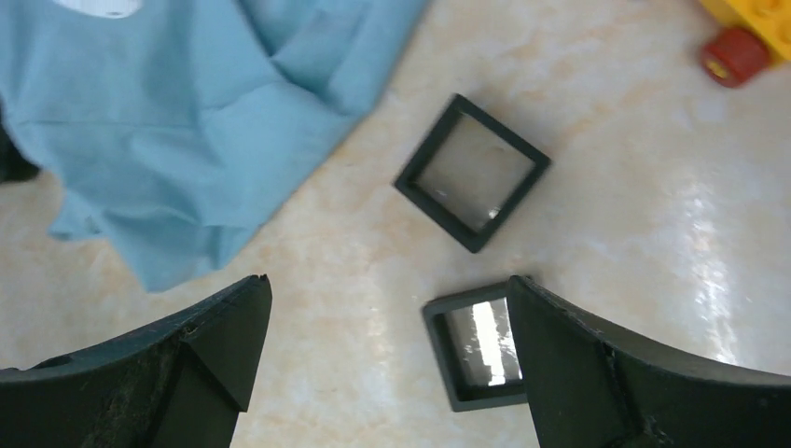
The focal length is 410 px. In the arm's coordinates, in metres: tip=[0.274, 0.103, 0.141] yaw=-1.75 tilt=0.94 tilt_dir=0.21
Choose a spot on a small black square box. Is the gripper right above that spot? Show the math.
Small black square box: pixel (473, 237)
Spot straight below the gripper: (475, 254)
Offset right in the picture ≈ 0.003 m
Offset up in the picture ≈ 0.012 m
Picture right, in the arm's axes = (cos(yaw), sin(yaw)) = (cos(-1.75), sin(-1.75)) = (-0.178, -0.984)
Picture up, in the arm's axes = (-sin(yaw), cos(yaw)) = (0.984, -0.178)
Move = offset right × picture right + offset up × picture up = 0.003 × (-0.178, -0.984) + 0.012 × (0.984, -0.178) = (0.011, -0.005) m
New position = tip + move = (0.274, 0.103) + (0.011, -0.005) = (0.285, 0.098) m
Distance to move = √(0.011² + (-0.005)²) = 0.012 m
Lined up (within 0.02 m)? 0.012 < 0.02, so yes
